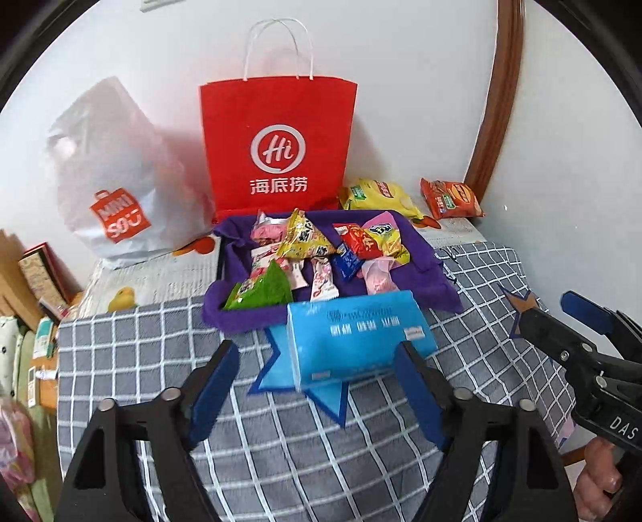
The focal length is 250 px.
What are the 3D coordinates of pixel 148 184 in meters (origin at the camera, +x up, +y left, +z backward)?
(0.136, 0.242, -0.276)

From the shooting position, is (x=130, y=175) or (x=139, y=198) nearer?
(x=130, y=175)

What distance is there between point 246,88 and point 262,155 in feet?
0.375

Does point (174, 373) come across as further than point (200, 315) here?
No

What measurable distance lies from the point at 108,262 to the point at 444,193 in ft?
2.505

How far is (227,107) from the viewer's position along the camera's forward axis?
269mm

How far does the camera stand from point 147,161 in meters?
0.255

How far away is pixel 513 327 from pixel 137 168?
2.107 feet

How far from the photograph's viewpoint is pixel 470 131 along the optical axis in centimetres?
49.6

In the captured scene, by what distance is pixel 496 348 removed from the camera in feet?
0.987

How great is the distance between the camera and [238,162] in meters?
0.342

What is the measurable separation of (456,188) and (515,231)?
0.699ft

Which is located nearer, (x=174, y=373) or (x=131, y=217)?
(x=174, y=373)

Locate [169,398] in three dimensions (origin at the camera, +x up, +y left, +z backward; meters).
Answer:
(-0.040, 0.050, -0.066)

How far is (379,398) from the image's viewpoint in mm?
256

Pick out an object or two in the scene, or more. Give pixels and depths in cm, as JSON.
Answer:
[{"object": "blue box", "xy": [357, 341], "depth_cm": 24.2}, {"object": "snacks", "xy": [316, 256], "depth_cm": 36.5}, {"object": "purple tray", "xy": [437, 281], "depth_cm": 34.5}]

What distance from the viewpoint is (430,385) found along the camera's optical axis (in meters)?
0.077

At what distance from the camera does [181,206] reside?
13.73 inches
